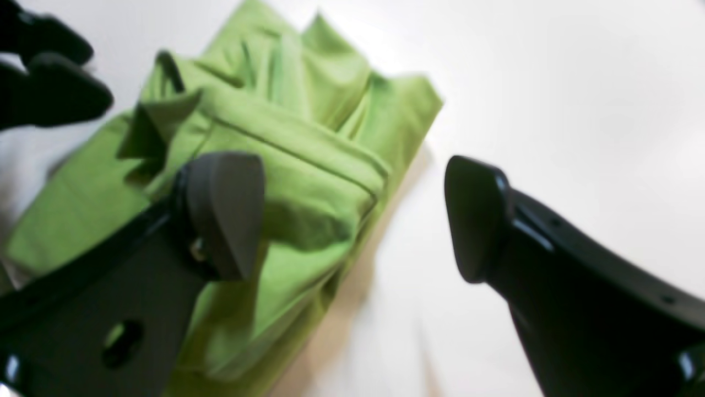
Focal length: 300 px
1. The point at (x=43, y=180) or the point at (x=667, y=143), farther from camera?
The point at (x=667, y=143) is the farther one.
2. For the log: distance between the point at (x=166, y=277) and the point at (x=363, y=34)?
Best guess: 233 millimetres.
3. Let me know the depth of the point at (x=559, y=157).
Roughly 220 millimetres.
4. The point at (x=468, y=155) and the point at (x=43, y=180): distance?
Roughly 281 millimetres.
5. How far does the point at (x=559, y=157) sit from the point at (x=667, y=143)?
About 94 millimetres apart.
6. Is it the point at (x=359, y=284) or the point at (x=363, y=34) that's farther from the camera?
The point at (x=363, y=34), it's more distant.
